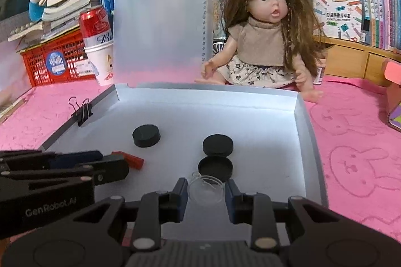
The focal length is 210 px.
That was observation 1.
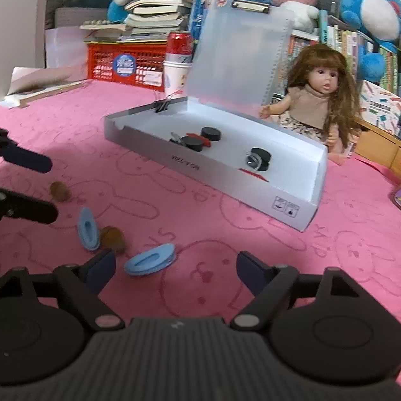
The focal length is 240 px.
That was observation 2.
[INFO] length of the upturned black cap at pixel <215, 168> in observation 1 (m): 0.035
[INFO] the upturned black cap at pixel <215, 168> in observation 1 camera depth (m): 0.200
